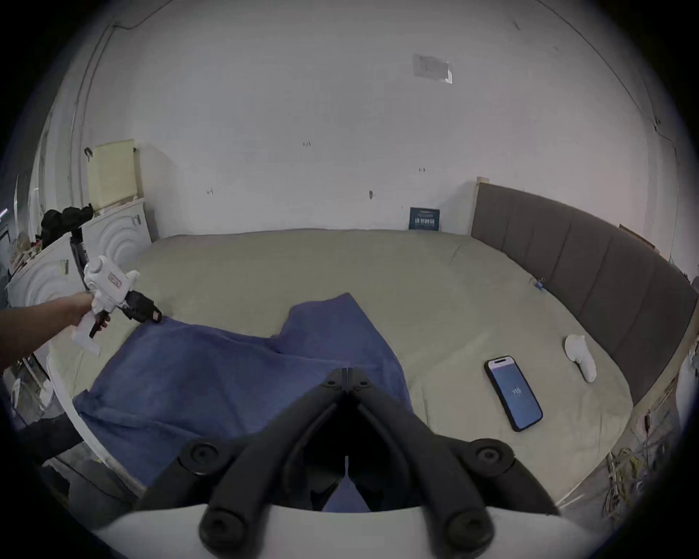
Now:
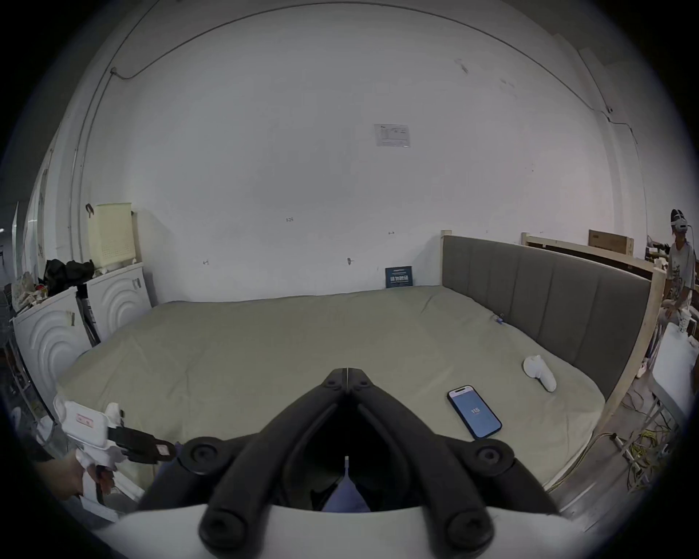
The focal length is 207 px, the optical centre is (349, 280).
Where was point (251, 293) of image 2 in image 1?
[258, 225]
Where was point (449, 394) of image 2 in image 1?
[487, 365]
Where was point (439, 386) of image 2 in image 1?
[475, 353]
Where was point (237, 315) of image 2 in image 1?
[239, 247]
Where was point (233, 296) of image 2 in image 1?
[239, 228]
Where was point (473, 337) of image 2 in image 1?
[511, 299]
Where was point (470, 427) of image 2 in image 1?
[510, 411]
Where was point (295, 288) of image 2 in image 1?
[307, 221]
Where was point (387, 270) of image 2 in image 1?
[412, 210]
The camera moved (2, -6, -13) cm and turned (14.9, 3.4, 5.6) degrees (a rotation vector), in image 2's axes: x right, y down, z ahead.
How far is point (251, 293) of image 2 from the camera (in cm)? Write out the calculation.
Match in image 1: (258, 225)
Lens distortion: too large to triangulate
Depth by eye ≈ 127.3 cm
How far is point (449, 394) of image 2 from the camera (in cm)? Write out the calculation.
Match in image 1: (487, 365)
Lens distortion: too large to triangulate
Depth by eye ≈ 40.5 cm
